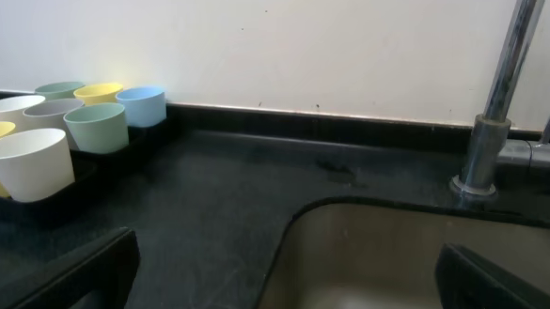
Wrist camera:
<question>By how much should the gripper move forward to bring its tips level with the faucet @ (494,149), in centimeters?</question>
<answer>24.0 cm</answer>
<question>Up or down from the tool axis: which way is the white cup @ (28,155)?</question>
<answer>down</answer>
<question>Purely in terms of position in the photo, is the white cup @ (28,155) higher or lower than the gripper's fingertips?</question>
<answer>higher</answer>
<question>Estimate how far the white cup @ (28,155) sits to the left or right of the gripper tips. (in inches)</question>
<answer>10.8 in left</answer>
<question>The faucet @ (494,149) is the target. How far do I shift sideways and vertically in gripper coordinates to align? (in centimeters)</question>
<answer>23.5 cm right, 10.0 cm down</answer>
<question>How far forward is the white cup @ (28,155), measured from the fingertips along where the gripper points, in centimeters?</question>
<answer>19.7 cm</answer>
